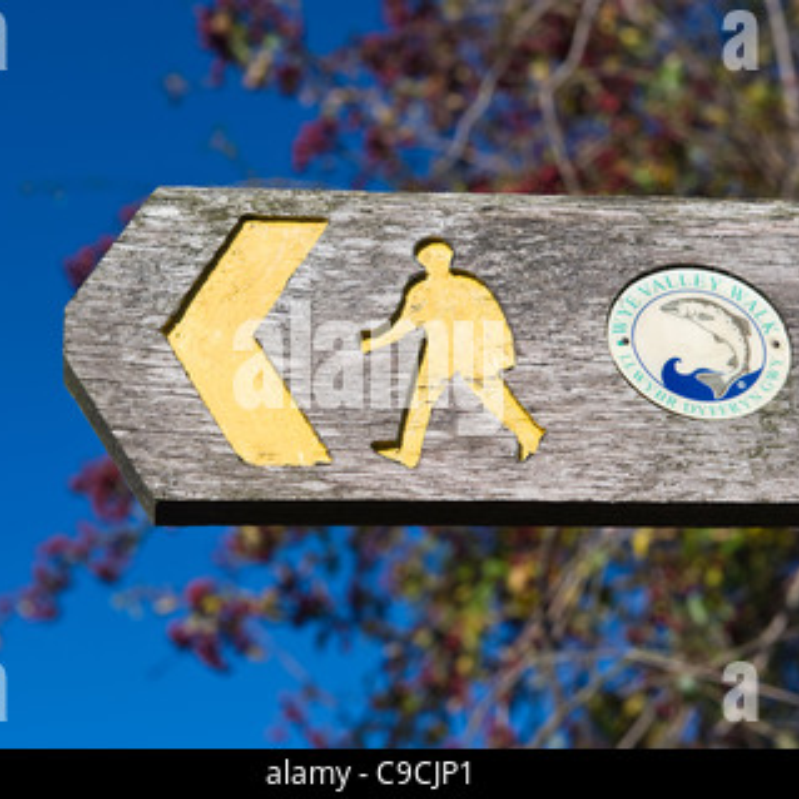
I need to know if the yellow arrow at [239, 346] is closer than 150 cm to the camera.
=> Yep
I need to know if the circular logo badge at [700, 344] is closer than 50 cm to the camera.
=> Nope
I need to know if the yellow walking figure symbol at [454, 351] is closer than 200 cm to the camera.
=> Yep
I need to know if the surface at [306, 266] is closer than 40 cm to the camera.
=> Nope
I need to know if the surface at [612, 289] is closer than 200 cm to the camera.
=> Yep
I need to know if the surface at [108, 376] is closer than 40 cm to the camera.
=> Nope
